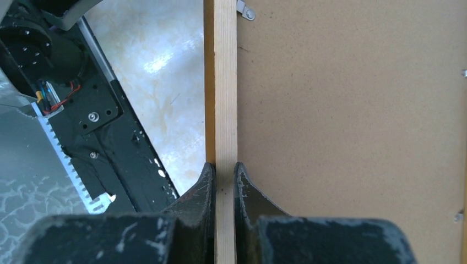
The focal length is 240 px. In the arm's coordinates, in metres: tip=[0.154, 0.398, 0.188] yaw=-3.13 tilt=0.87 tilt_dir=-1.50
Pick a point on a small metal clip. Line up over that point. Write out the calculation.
Small metal clip: pixel (247, 12)
Spot straight below the gripper: (238, 148)
Offset right in the image ≈ 0.012 m
Offset up in the image ≈ 0.105 m
Image right, in the arm's axes = (cos(yaw), sin(yaw)) = (cos(-3.13), sin(-3.13)) = (-1.000, -0.012)
Image up, in the arm's axes = (-sin(yaw), cos(yaw)) = (0.012, -1.000)
Move = offset right × image right + offset up × image up = 0.012 × (-1.000, -0.012) + 0.105 × (0.012, -1.000) = (-0.011, -0.105) m
Goal = tip + move = (0.154, 0.398) + (-0.011, -0.105) = (0.143, 0.293) m
Distance to move = √((-0.011)² + (-0.105)²) = 0.106 m
Lined up already (within 0.02 m)? 0.106 ≥ 0.02, so no
